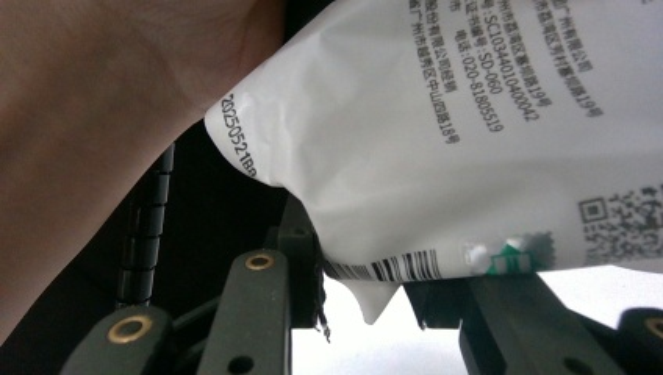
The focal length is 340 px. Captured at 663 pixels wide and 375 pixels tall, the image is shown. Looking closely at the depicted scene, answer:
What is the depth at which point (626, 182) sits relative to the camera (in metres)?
0.06

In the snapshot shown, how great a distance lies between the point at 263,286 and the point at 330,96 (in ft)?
0.14

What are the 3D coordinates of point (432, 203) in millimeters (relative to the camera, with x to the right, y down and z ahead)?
(21, 3, 70)

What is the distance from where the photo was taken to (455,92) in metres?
0.07

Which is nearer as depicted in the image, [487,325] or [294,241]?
[487,325]

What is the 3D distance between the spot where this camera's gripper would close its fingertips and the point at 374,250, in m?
0.04

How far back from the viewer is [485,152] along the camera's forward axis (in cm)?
6.5

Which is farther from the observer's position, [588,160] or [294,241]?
[294,241]

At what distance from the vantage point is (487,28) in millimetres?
68

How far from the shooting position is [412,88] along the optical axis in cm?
7.2

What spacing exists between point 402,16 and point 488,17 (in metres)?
0.02

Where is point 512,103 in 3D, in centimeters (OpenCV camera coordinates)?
(3.5, -1.6, 6.5)

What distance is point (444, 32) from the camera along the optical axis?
7.0 centimetres

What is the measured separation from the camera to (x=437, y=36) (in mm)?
70

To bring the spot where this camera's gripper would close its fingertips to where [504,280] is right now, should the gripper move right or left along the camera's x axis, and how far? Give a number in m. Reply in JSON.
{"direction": "right", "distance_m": 0.027}

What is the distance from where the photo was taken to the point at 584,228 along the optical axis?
0.203 feet

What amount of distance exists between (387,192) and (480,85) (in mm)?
28

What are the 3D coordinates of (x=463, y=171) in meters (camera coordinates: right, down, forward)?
(0.026, -0.003, 0.066)

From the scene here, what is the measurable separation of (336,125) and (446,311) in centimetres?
4.9

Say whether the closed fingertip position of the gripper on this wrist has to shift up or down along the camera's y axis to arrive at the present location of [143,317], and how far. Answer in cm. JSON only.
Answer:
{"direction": "down", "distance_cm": 1.7}

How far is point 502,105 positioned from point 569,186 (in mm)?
19

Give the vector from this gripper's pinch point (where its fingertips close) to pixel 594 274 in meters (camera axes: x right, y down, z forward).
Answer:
(0.138, 0.042, 0.076)

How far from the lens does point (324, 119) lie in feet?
0.25
